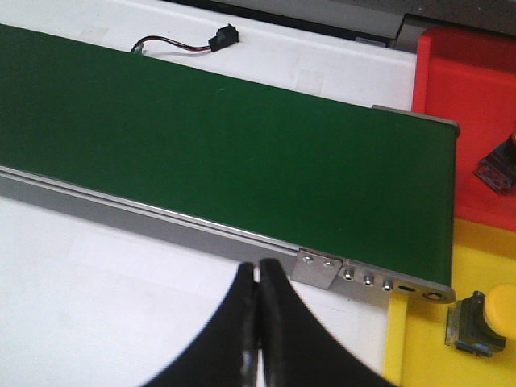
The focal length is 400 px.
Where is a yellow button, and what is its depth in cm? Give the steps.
Position in the image: (501, 300)
Endpoints: (500, 285), (500, 334)
Span in the image = 334 - 285 = 49 px
True span ≈ 3.3 cm
Distance = focal length · true span / span in the image = 400 · 3.3 / 49 = 26.9 cm
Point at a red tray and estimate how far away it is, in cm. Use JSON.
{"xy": [464, 85], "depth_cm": 47.3}
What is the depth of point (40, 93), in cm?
36.1
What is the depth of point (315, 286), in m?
0.346
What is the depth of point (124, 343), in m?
0.321
